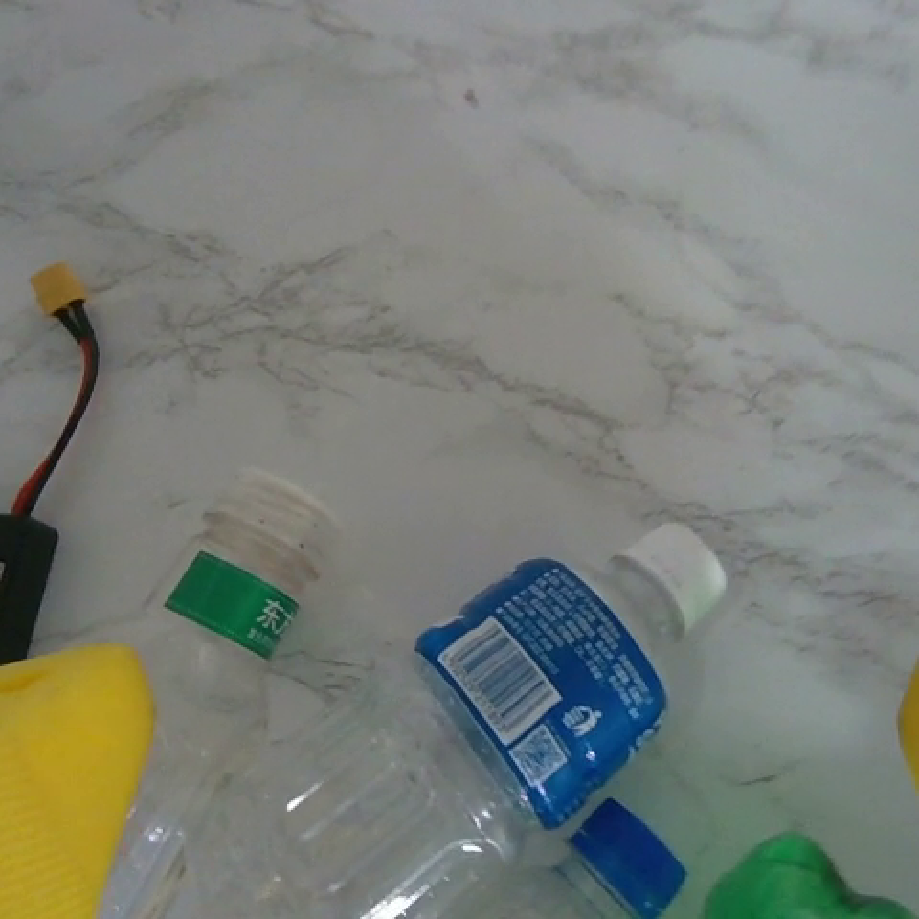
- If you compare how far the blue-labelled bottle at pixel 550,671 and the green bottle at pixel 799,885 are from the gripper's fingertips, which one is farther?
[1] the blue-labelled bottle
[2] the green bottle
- [2] the green bottle
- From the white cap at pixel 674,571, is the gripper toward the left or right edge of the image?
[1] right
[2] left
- [2] left
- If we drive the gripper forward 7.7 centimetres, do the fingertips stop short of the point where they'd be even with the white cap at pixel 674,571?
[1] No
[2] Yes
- [2] Yes
